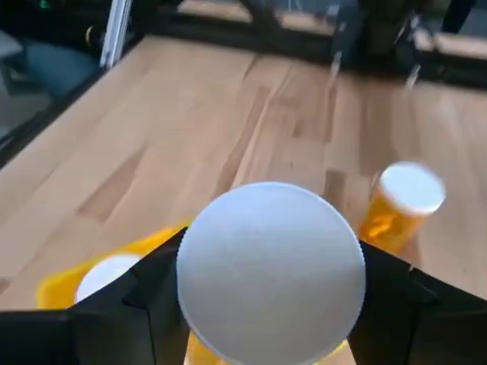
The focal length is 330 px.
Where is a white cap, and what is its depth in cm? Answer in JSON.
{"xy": [272, 270], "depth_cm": 7.8}
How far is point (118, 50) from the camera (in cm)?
48.4
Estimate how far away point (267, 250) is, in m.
0.079
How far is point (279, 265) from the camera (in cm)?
7.8
